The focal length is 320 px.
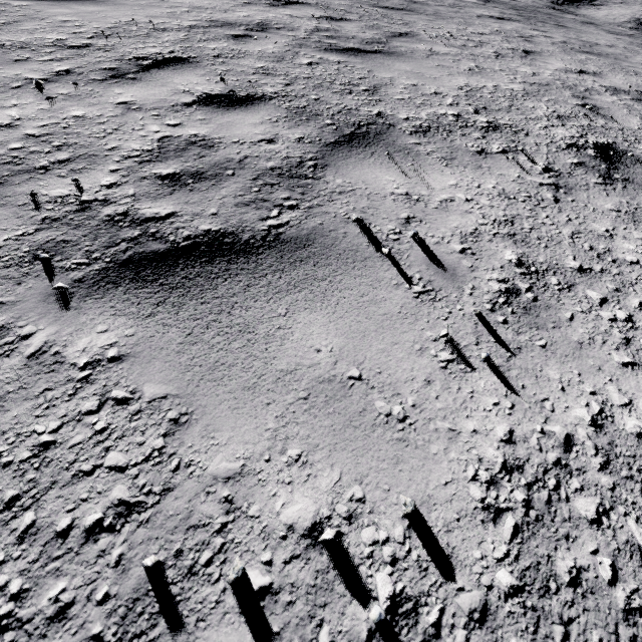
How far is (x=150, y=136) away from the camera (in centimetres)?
220

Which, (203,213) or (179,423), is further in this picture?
(203,213)

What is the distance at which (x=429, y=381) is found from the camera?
3.97 feet

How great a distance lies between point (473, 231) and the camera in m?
1.86

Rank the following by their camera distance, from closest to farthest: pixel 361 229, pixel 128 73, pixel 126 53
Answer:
pixel 361 229 → pixel 128 73 → pixel 126 53

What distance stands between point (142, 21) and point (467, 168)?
4.47 metres

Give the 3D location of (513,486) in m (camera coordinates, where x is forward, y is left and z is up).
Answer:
(1.01, -0.60, -0.52)

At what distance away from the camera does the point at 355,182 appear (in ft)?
6.84

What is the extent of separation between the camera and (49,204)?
1.67 metres

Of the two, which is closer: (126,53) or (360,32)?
(126,53)

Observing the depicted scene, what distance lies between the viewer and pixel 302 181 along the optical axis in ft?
6.68

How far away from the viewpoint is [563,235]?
1.91 m

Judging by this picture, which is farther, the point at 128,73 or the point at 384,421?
the point at 128,73

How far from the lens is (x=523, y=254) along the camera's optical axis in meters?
1.76

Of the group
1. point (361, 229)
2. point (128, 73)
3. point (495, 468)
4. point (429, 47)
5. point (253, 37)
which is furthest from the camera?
point (429, 47)

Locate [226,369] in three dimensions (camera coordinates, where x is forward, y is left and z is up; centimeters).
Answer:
(117, 35, -18)

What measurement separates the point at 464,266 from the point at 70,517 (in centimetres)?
181

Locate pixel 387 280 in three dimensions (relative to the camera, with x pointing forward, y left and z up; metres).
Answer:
(1.54, -0.32, 0.19)

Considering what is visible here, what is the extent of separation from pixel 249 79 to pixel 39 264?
2.66 meters

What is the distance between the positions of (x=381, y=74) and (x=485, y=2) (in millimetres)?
10789

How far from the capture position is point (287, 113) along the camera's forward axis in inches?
104

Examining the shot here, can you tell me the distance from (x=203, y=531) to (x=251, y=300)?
0.83 meters

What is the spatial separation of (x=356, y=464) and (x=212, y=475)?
1.44 ft
